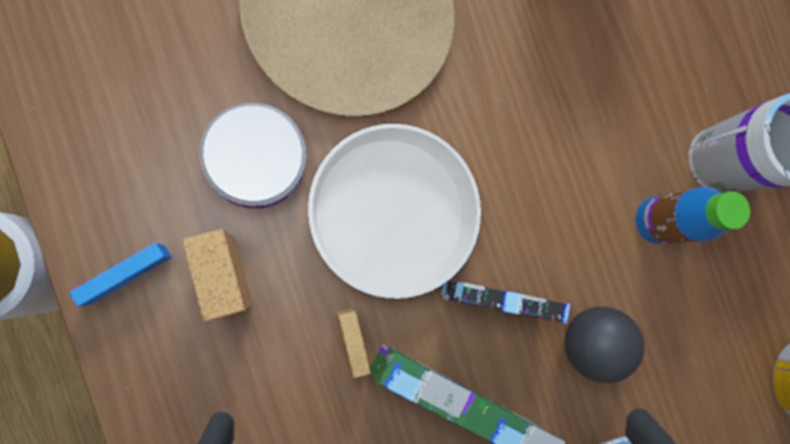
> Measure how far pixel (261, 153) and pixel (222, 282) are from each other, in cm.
12.3 centimetres.
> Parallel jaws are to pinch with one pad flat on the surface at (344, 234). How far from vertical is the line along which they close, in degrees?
0°.
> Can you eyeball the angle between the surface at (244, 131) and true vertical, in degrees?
90°.
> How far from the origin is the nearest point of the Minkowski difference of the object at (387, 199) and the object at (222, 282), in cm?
6.2 centimetres.
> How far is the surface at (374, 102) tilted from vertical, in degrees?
61°.
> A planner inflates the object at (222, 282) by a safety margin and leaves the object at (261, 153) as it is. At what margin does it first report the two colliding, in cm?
2.6 centimetres.
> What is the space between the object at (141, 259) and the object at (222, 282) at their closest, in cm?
2.5 centimetres.
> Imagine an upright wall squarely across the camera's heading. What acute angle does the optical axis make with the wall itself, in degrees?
11°.
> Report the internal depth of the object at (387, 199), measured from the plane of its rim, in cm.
2.8 centimetres.
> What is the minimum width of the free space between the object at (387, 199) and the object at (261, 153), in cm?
1.1 centimetres.
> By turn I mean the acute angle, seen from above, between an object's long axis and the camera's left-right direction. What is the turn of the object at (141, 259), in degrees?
32°.
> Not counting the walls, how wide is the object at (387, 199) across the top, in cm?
14.1 centimetres.
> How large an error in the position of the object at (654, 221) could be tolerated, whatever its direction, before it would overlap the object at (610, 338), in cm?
8.2 centimetres.
